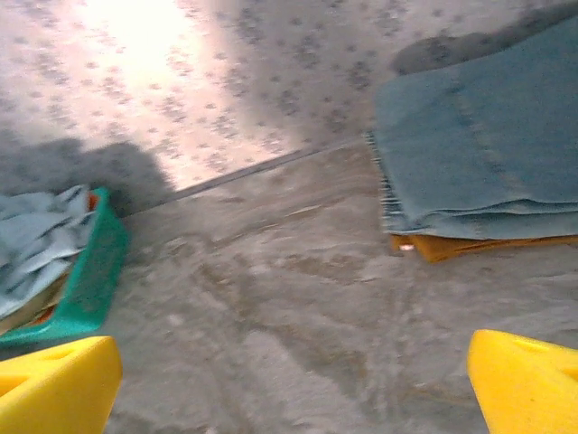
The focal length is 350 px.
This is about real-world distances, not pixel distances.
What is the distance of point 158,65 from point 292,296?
1.237ft

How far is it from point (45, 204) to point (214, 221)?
11.88 inches

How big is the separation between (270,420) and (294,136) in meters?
0.427

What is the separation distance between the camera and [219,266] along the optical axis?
1.841ft

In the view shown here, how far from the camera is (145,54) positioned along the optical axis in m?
0.490

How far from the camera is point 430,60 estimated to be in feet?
1.640

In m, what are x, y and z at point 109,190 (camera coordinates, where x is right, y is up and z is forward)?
(-0.363, 0.054, 0.705)

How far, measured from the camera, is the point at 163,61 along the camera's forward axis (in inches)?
19.57

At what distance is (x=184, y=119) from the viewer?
0.577m

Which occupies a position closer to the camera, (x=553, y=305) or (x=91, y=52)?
(x=553, y=305)

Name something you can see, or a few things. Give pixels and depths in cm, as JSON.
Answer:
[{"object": "rust-orange cloth", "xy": [488, 246], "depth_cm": 38.5}]

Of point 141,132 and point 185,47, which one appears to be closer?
point 185,47

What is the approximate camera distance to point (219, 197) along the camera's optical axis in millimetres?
652

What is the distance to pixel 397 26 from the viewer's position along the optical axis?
46.4 cm

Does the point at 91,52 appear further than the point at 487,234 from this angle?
Yes

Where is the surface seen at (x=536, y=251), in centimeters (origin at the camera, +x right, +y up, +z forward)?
(27.1, -3.8, 38.3)

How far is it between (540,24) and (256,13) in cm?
37.6

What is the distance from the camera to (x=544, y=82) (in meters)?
0.421
